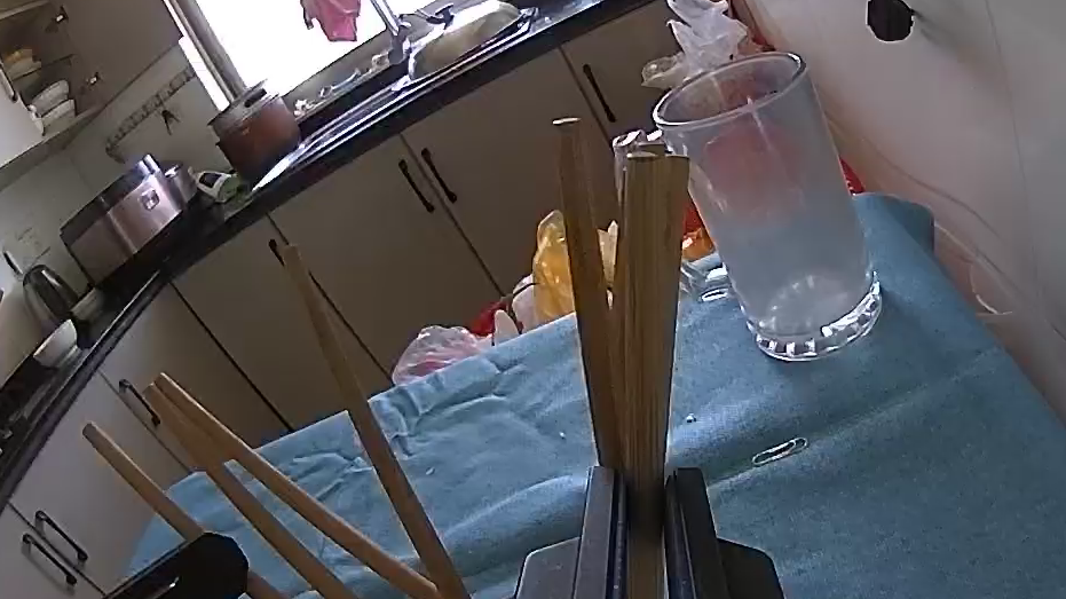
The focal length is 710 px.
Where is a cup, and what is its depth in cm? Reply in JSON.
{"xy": [770, 192], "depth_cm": 33.2}
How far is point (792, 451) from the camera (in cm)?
33.0
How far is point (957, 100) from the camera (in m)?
0.500
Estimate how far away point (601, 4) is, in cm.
125.3
